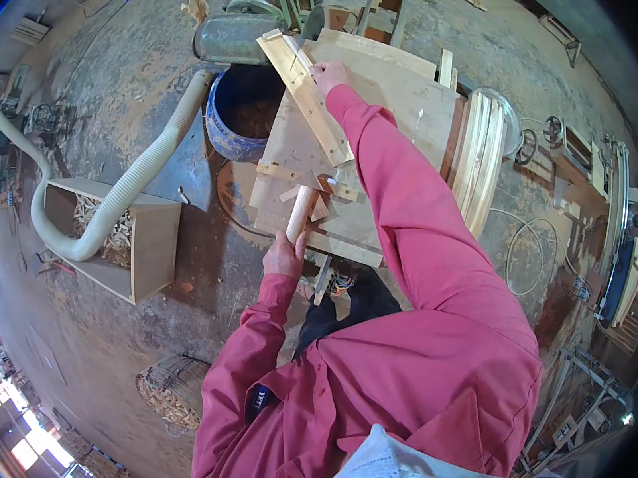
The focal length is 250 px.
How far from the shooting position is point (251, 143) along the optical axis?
799mm

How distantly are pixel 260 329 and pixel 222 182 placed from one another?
1191mm

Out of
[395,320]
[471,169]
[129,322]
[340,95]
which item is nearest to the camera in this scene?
[395,320]

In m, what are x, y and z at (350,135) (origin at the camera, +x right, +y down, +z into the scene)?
(0.057, -0.177, 0.393)

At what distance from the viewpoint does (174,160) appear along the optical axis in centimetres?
136.7

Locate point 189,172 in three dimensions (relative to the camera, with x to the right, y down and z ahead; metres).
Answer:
(-0.831, -0.437, 1.394)

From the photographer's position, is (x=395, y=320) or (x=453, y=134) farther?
(x=453, y=134)

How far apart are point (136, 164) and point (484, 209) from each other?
1.394m

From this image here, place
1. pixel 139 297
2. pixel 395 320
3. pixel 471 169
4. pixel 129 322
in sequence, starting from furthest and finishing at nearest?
1. pixel 129 322
2. pixel 139 297
3. pixel 471 169
4. pixel 395 320

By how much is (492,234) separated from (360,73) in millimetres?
1485

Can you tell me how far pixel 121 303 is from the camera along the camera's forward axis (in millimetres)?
1611

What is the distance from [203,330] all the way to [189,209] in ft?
2.955

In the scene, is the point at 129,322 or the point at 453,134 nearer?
the point at 453,134

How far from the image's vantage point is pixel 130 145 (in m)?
1.391

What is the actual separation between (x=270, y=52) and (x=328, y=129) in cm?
27.2

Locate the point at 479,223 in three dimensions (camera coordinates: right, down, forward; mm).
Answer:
(416, -41, 538)

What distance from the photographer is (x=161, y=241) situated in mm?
1209

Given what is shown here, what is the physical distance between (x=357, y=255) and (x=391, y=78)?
0.473 meters

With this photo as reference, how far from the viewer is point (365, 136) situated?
1.193 ft

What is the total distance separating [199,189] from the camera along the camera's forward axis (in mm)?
1417

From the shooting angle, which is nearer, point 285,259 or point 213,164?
point 285,259

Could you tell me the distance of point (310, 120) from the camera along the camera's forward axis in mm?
532

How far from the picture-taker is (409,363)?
0.682 feet
